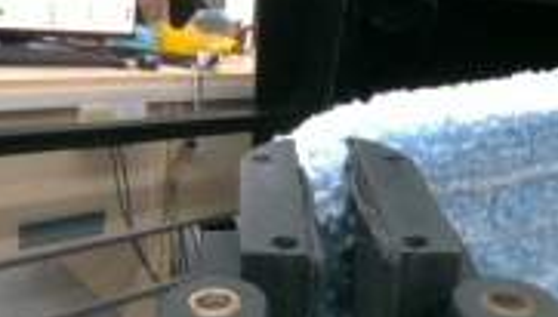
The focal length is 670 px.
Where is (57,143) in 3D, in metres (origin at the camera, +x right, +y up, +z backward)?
(-0.378, 0.026, -1.119)

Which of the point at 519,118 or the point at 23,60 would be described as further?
the point at 23,60

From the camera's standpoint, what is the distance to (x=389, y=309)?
0.077 meters

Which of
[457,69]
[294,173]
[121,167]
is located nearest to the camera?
[294,173]

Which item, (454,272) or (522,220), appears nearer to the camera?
(454,272)

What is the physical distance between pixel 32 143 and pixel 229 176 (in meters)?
0.773

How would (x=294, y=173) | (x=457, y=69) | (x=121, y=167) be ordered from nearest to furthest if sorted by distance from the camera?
1. (x=294, y=173)
2. (x=457, y=69)
3. (x=121, y=167)

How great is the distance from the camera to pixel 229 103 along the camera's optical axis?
1740 mm

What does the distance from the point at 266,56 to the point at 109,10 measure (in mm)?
571

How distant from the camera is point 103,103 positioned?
1491 mm

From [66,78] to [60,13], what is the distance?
0.320 metres

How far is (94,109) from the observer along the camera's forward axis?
1.478m

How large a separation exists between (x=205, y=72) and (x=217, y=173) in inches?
10.73

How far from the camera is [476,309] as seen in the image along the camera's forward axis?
0.228ft

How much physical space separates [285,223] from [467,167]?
0.067m

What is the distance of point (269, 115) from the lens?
1.437 metres

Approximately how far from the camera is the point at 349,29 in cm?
146.7

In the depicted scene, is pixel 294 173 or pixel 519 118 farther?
pixel 519 118

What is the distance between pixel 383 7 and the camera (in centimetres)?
149.9

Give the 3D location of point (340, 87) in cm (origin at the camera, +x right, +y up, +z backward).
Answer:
(13.6, 15.8, -149.8)

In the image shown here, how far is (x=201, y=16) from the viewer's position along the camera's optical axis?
205.1cm

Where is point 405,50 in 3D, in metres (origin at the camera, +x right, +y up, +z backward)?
(0.280, 0.241, -1.502)

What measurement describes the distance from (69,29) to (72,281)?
803mm
